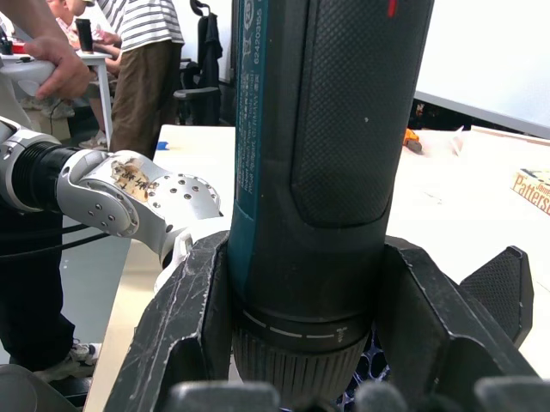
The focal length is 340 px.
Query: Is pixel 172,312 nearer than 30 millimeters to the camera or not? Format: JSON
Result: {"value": false}
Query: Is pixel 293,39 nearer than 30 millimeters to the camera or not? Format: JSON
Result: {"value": false}
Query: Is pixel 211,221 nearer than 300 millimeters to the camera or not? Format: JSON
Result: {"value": true}
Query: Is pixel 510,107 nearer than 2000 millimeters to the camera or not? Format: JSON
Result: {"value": true}
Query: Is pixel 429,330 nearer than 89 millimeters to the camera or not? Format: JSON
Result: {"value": true}
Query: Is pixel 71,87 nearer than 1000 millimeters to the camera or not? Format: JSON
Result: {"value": true}
